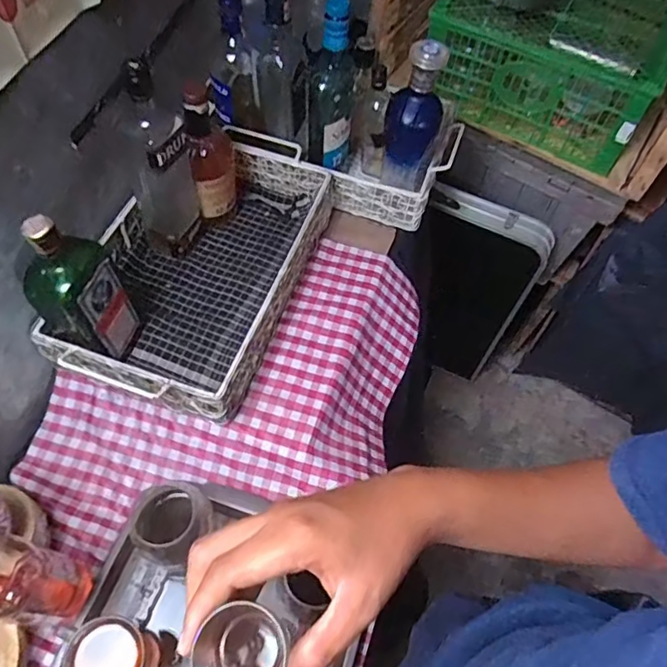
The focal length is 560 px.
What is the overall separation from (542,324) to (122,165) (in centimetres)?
111.8

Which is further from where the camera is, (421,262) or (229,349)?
(421,262)

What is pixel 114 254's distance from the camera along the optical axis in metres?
0.784

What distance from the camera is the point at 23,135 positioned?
56.9cm

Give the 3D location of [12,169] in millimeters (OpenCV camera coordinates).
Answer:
(-327, -167, 566)

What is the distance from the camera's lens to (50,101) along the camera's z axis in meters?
0.592

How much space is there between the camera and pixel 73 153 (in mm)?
647

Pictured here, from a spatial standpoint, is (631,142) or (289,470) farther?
(631,142)

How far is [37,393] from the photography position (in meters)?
0.707

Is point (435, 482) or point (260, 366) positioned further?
point (260, 366)

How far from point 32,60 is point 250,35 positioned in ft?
1.063

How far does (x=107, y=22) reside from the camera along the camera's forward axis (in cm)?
62.9

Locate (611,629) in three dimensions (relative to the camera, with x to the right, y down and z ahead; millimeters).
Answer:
(166, 177, 332)

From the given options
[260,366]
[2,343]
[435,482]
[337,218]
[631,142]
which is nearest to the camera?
[435,482]

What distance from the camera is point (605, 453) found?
1496mm

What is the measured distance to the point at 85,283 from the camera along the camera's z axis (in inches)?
24.14

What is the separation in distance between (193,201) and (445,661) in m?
0.632

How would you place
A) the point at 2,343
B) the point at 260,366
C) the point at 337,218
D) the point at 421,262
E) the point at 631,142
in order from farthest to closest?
the point at 421,262 > the point at 631,142 > the point at 337,218 > the point at 260,366 > the point at 2,343

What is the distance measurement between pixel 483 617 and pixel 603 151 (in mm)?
909

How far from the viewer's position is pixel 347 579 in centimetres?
29.5

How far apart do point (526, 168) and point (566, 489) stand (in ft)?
2.827

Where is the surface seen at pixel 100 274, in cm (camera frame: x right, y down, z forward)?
(-26.7, -6.7, 63.5)

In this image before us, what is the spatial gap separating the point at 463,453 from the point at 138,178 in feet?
3.487
